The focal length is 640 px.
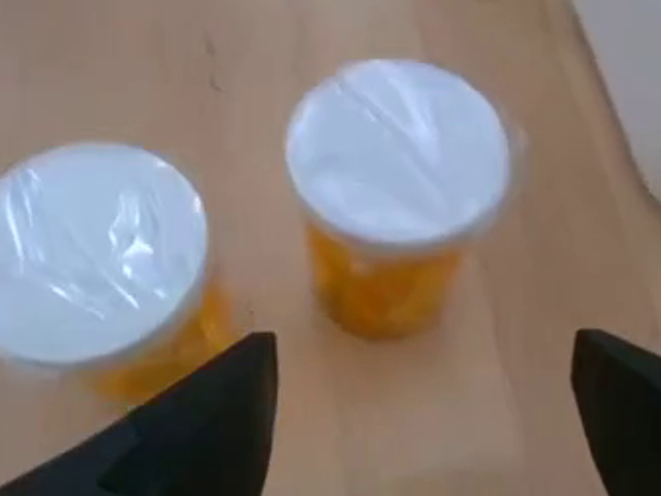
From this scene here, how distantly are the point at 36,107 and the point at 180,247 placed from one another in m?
0.125

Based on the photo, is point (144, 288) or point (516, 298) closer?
point (144, 288)

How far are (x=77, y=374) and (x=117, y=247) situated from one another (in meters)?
0.024

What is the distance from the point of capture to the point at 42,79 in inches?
8.63

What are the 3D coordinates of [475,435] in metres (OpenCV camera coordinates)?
(0.038, 0.049, 0.165)

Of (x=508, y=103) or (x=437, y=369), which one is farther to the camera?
(x=508, y=103)

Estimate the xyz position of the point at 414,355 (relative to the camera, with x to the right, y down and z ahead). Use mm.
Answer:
(23, 30, 175)

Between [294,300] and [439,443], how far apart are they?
5.6 cm

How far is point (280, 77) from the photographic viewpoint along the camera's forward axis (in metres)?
0.219

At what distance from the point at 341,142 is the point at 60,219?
54 mm

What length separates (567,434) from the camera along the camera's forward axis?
0.164 meters

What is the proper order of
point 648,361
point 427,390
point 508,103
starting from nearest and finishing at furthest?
point 648,361 < point 427,390 < point 508,103

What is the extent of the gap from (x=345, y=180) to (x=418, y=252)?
20mm

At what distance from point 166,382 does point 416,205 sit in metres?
0.070

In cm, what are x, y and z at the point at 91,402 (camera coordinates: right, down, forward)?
(-6.2, 4.1, 17.2)

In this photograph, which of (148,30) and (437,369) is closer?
(437,369)

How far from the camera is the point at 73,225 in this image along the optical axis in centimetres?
12.1

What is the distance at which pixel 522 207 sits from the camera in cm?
19.5

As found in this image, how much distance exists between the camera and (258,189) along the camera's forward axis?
0.655 feet

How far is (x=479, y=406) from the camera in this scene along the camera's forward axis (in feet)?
0.552

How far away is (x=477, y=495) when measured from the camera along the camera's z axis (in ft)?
0.519

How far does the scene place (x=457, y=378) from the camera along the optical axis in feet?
0.564

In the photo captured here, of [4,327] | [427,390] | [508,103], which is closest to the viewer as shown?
[4,327]
